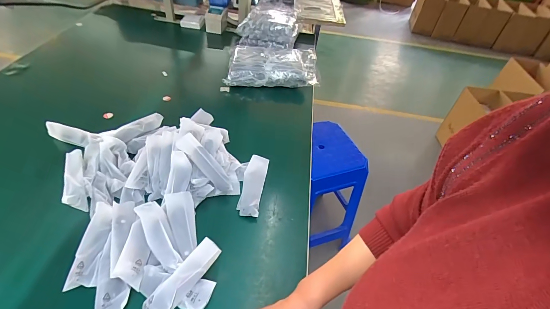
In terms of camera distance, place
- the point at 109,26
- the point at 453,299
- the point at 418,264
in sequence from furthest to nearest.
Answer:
the point at 109,26, the point at 418,264, the point at 453,299

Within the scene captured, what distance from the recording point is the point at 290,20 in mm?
1186

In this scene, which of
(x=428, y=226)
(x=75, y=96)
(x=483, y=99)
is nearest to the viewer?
(x=428, y=226)

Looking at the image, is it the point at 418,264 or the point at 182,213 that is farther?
the point at 182,213

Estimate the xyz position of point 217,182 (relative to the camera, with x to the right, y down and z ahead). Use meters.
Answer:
(-0.127, 0.061, 0.637)

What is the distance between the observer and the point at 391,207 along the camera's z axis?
43.4 cm

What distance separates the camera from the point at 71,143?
28.48 inches

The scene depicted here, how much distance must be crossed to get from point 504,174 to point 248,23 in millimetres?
1077

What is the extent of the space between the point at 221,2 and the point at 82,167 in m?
0.959

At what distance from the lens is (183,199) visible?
0.600 metres

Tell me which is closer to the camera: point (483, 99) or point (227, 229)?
point (227, 229)

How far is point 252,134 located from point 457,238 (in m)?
1.031

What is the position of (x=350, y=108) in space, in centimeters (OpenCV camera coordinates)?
(64.3, -39.1, 246.8)

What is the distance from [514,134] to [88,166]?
752mm

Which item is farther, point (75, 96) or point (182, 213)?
point (75, 96)

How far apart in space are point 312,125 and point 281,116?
144mm

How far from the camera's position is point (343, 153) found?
1131 mm

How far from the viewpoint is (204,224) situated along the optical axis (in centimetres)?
59.8

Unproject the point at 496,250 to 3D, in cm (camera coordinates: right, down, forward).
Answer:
(13.4, 5.8, 17.4)

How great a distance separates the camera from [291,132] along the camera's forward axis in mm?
1216

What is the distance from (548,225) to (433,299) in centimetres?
7.8

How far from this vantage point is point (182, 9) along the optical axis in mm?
1281

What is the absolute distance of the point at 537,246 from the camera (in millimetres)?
158
